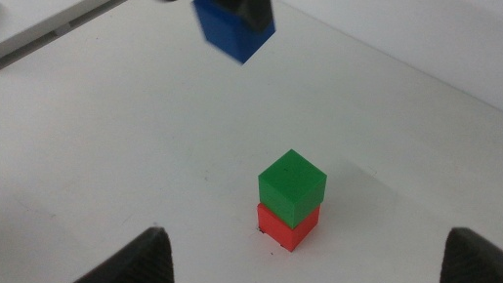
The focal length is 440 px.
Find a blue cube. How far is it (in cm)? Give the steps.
Location: (228, 32)
Edges: (199, 17), (262, 44)
Apparent size = √((262 - 199)² + (44 - 17)²) = 69 px
True size ≈ 5.5 cm
Distance = focal length · true size / apparent size = 440 · 5.5 / 69 = 35.1 cm
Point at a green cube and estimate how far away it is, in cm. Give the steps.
Location: (293, 181)
Edges: (271, 210), (311, 164)
Apparent size = √((311 - 271)² + (210 - 164)²) = 61 px
True size ≈ 6.4 cm
Distance = focal length · true size / apparent size = 440 · 6.4 / 61 = 46.2 cm
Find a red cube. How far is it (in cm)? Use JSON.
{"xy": [288, 236], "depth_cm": 47.7}
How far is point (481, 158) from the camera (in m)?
0.587
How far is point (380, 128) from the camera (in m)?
0.613
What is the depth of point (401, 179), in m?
0.564
